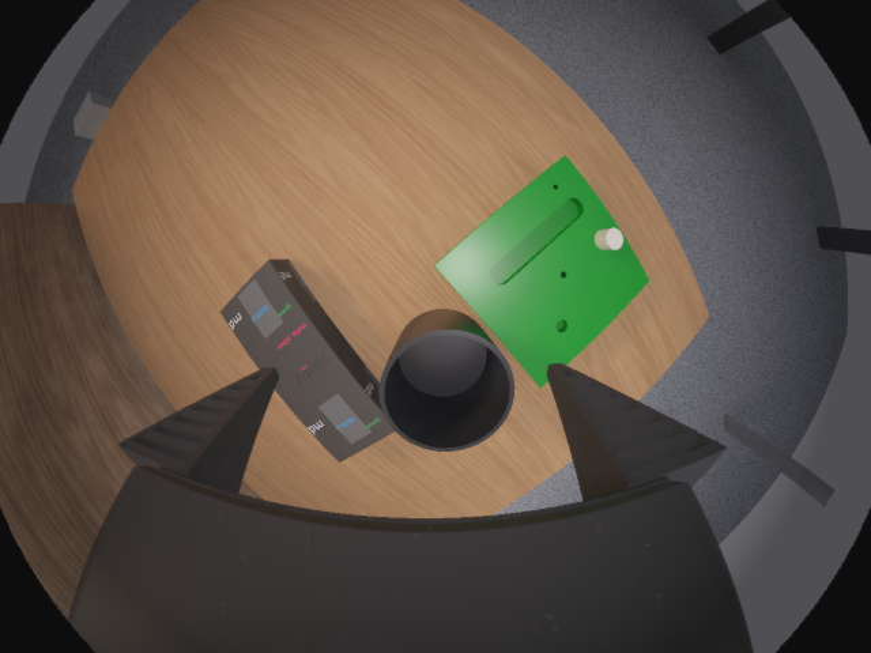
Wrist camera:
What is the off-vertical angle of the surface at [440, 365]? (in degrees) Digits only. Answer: 90
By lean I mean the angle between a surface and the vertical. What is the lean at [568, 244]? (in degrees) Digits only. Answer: 90
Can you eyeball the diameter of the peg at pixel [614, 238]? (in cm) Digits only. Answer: 1.8
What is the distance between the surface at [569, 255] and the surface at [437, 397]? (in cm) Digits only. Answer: 17.9
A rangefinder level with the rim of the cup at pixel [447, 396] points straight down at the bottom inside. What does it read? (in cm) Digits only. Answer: 8.5
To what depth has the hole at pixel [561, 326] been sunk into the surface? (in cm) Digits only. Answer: 0.9
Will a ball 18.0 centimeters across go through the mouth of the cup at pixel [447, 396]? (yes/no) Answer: No
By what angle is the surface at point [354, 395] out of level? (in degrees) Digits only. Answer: 0
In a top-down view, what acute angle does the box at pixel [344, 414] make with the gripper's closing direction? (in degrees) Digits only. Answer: 56
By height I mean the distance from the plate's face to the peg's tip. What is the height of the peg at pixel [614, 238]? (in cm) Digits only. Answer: 1.9
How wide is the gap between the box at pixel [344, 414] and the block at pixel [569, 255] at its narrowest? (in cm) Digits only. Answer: 10.7
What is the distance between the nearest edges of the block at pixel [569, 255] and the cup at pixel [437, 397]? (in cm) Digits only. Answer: 0.4
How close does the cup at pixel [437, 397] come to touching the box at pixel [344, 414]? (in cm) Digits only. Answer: 2.1
